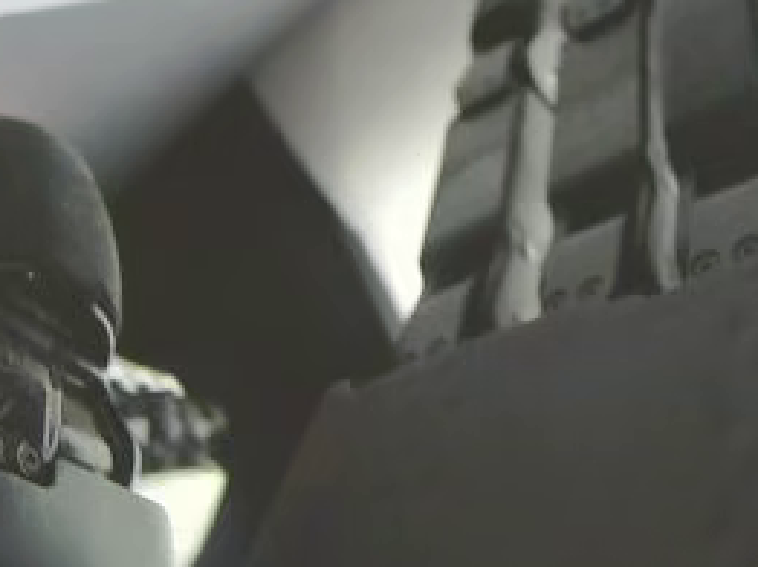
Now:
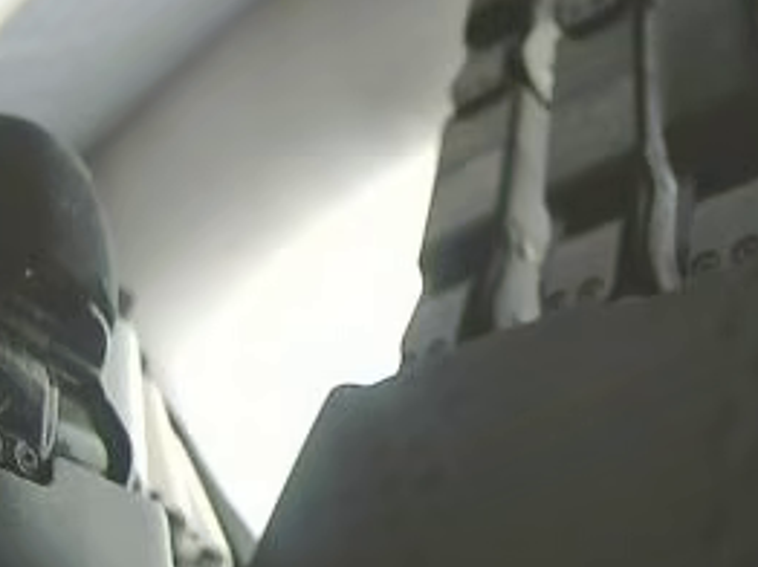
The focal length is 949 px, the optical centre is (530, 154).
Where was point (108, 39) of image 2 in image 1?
out of view
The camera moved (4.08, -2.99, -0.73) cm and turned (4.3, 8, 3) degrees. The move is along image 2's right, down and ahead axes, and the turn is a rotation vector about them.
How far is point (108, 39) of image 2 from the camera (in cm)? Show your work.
In image 1: out of view, so can't triangulate
Depth ≈ 35.3 cm
